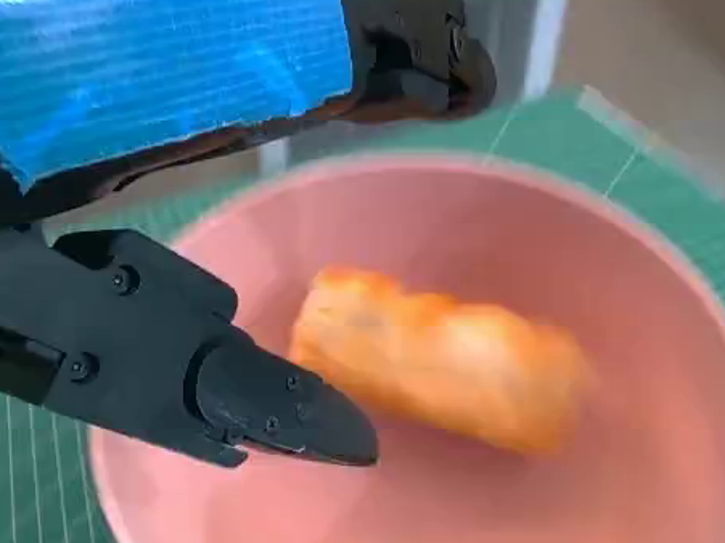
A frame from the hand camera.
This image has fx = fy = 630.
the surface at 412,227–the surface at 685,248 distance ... 19.2 centimetres
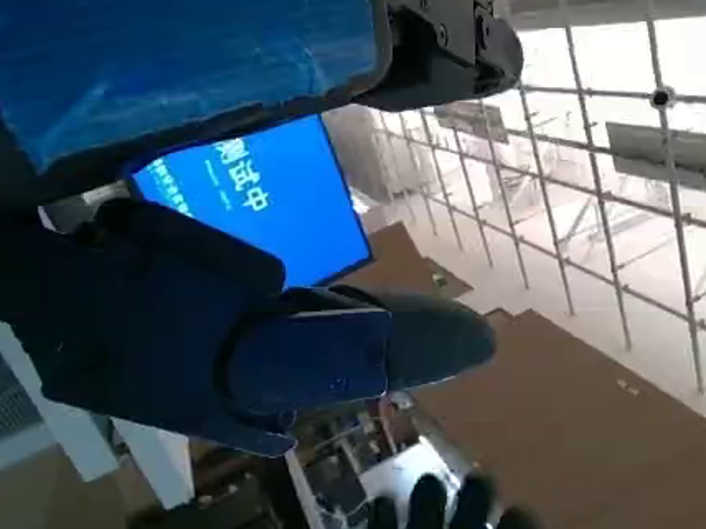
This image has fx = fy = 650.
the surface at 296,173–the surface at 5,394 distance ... 66.8 centimetres
